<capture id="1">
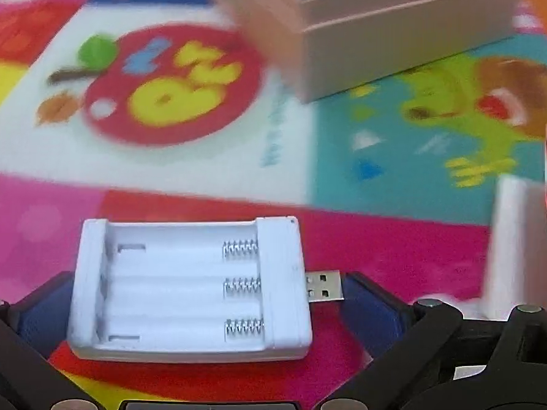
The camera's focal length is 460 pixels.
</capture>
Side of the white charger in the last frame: left.
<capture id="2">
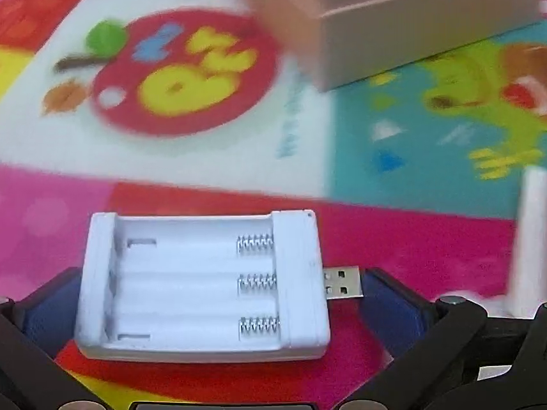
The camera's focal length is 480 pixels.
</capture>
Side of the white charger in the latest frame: left.
